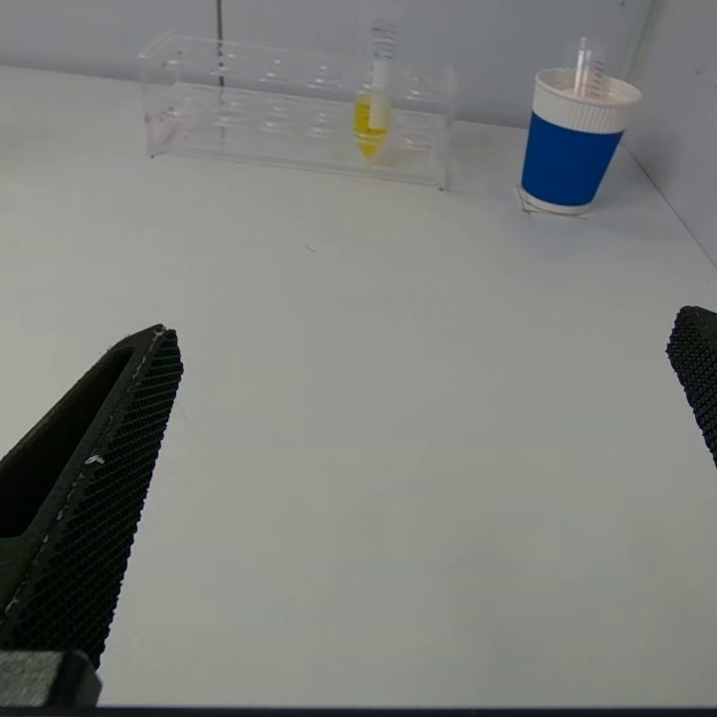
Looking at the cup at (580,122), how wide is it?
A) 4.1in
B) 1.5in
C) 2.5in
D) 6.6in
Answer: C)
